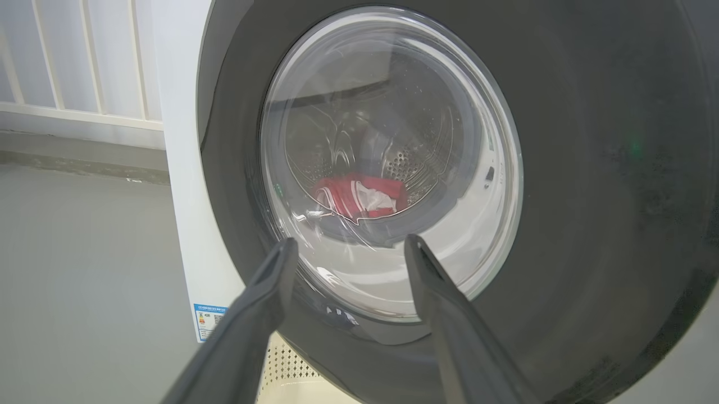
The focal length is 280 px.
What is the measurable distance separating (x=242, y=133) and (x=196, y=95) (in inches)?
2.53

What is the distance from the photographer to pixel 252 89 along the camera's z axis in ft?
1.045

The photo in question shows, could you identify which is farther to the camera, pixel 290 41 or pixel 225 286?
pixel 225 286

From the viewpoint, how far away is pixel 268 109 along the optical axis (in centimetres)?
34.4

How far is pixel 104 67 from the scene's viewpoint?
0.874 meters

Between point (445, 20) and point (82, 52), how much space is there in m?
1.193

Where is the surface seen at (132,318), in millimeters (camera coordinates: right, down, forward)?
(-471, 260, 545)

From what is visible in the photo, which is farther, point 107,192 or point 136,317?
point 107,192

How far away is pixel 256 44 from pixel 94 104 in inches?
41.62

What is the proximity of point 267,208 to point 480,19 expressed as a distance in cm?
35.1

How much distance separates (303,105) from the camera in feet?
1.206

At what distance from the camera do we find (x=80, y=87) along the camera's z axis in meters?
0.902

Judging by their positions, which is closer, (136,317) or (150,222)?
(136,317)

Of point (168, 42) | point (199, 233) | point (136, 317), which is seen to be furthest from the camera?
point (136, 317)

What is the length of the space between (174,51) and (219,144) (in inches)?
4.58

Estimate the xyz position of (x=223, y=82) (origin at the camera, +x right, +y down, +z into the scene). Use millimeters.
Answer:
(-151, -125, 302)

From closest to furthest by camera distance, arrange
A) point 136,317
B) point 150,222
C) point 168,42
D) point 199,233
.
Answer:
point 168,42, point 199,233, point 136,317, point 150,222

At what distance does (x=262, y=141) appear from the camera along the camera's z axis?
1.176 feet

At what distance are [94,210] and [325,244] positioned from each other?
0.883 metres

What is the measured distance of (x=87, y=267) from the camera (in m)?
0.638

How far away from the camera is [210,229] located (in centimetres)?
40.3

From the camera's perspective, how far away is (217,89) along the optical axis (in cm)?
30.2

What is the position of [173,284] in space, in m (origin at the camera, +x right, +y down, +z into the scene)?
(-0.445, 0.219, 0.644)
